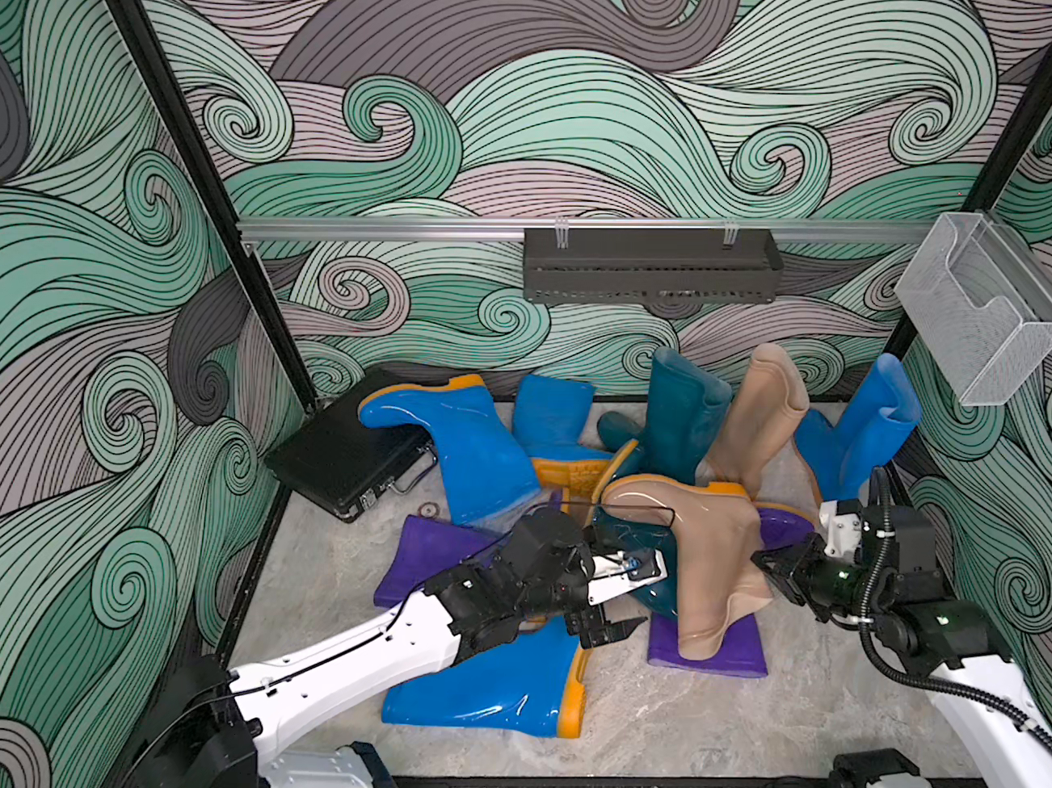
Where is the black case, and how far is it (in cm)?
(347, 464), 108.1 cm
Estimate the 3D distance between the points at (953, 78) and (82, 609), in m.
1.317
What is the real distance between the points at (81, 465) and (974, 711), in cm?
94.4
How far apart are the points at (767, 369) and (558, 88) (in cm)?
51.5
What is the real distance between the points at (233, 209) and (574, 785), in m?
1.015
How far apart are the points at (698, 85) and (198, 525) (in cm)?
98.8
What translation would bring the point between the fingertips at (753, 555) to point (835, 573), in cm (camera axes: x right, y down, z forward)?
5.0, -0.3, -12.4
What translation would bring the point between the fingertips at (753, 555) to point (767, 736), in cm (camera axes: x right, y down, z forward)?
3.4, 25.9, 4.2
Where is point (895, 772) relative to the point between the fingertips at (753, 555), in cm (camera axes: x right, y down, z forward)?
11.3, 21.3, -13.0
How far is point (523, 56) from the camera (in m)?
0.806
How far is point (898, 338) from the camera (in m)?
1.133
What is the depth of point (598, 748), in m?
0.808
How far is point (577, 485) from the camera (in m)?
1.053
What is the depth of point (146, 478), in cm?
80.0
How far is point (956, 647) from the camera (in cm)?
50.9
